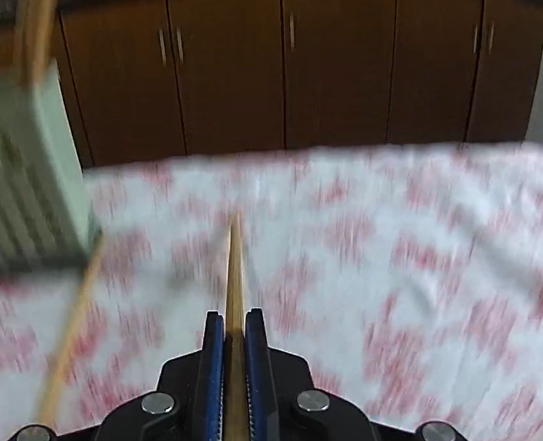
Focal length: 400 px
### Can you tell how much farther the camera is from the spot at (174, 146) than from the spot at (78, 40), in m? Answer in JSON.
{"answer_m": 0.30}

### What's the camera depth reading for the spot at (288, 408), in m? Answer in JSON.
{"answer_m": 0.07}

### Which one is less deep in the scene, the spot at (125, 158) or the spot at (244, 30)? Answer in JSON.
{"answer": "spot at (244, 30)"}

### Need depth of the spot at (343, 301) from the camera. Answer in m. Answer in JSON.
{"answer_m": 0.26}

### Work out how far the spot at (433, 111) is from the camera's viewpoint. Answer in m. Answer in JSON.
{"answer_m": 1.51}

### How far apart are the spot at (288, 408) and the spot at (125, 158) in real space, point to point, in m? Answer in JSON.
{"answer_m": 1.54}

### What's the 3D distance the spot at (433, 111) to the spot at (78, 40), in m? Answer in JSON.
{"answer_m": 1.37}

